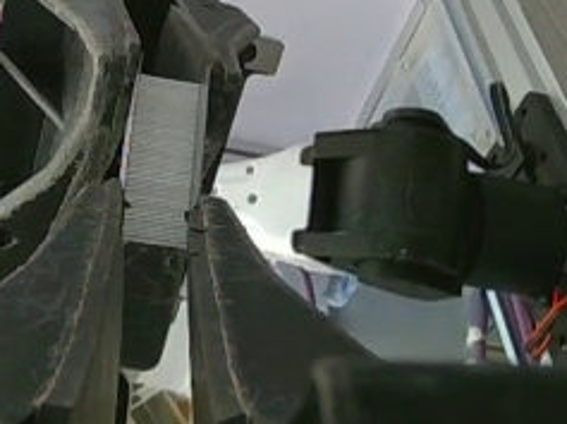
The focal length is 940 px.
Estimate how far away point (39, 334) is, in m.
0.09
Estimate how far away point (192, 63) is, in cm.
19.4
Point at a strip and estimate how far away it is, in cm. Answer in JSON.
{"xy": [166, 144], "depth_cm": 15.3}
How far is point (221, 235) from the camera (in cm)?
11.6
